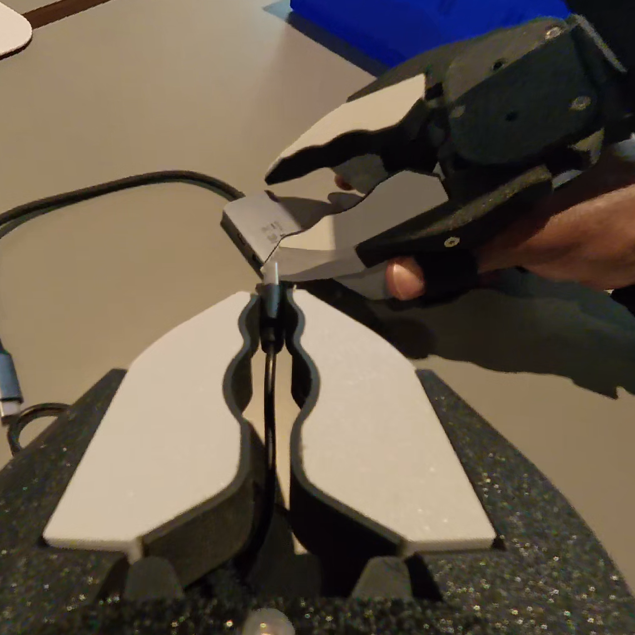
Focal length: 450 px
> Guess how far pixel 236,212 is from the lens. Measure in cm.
24.6
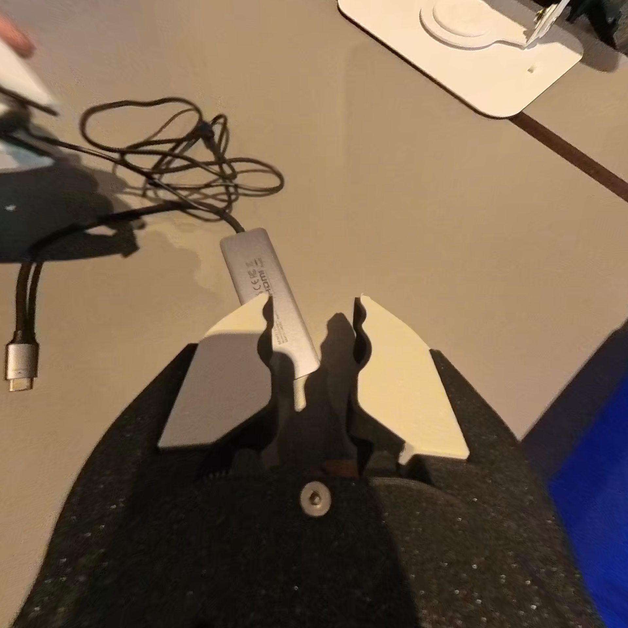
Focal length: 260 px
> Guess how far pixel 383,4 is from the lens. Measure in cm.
27.8
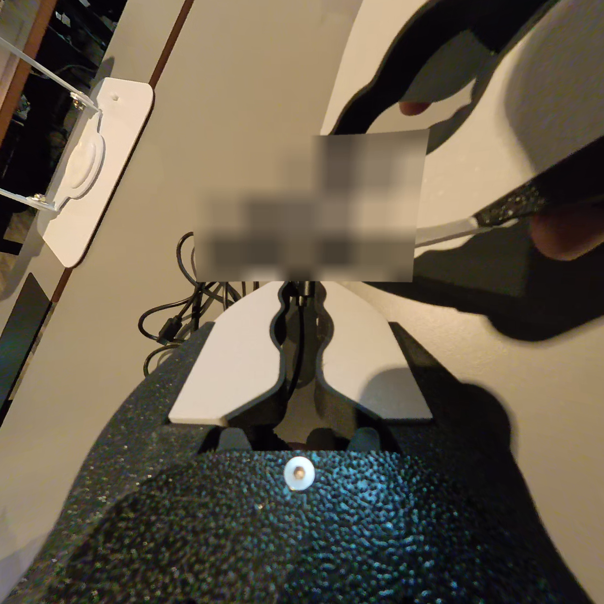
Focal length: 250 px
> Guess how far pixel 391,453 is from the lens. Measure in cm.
6.0
